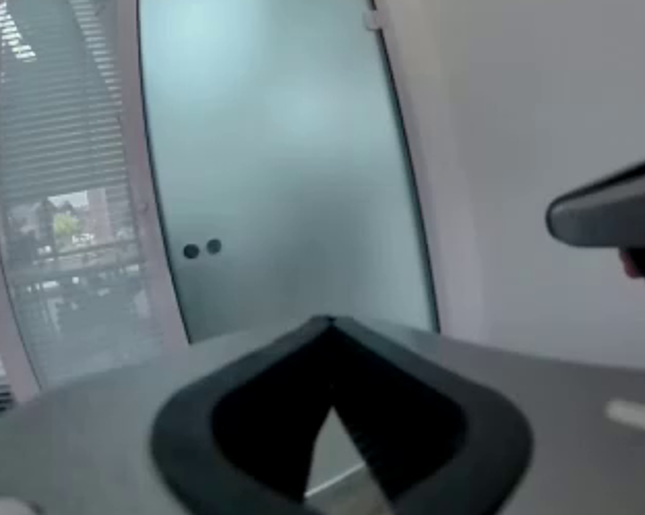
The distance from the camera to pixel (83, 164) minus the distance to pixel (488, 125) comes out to -0.395 m.
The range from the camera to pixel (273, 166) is 0.820 m.
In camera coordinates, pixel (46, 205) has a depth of 0.569 m.
